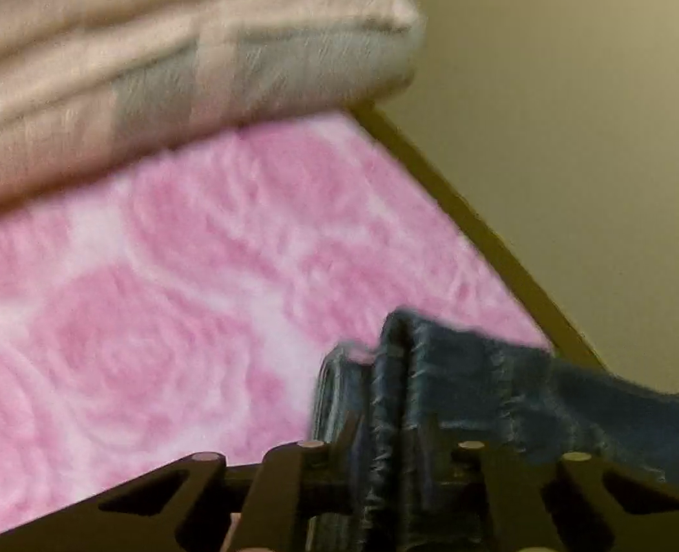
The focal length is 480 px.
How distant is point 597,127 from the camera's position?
3.244 feet

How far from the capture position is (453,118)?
1.274 m

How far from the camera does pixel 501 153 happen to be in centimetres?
120.6

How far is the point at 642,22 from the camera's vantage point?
81.9 cm

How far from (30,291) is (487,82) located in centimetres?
119.4

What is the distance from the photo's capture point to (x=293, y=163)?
0.406 meters

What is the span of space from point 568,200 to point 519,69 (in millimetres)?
359

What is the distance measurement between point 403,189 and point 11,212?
0.334 m

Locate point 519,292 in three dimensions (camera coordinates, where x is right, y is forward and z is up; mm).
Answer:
(497, 1273, -42)

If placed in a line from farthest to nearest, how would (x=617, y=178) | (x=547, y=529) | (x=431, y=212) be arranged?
(x=617, y=178) > (x=431, y=212) > (x=547, y=529)

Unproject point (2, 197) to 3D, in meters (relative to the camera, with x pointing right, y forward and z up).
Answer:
(-0.233, 0.269, 0.057)

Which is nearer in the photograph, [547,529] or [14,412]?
[547,529]

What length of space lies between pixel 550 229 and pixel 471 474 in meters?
1.205

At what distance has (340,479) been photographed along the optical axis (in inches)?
3.60

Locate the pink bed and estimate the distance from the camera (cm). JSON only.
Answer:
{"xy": [84, 333], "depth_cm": 25.9}

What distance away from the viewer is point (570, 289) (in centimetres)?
117.3

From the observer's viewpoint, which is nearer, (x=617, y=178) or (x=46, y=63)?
(x=46, y=63)

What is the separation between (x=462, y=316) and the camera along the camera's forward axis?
1.205 feet
